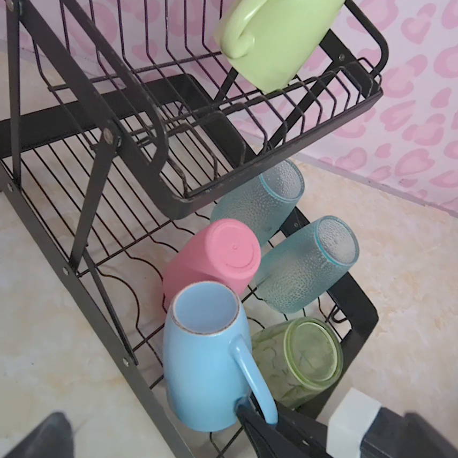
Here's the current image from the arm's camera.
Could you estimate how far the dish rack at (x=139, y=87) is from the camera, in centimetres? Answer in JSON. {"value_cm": 16.5}
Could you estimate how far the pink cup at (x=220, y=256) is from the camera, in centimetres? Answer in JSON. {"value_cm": 32.3}
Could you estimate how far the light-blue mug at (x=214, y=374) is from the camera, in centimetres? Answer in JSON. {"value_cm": 28.0}
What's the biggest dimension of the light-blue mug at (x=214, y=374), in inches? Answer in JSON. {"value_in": 4.6}
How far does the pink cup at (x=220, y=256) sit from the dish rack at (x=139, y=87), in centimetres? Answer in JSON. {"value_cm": 18.3}
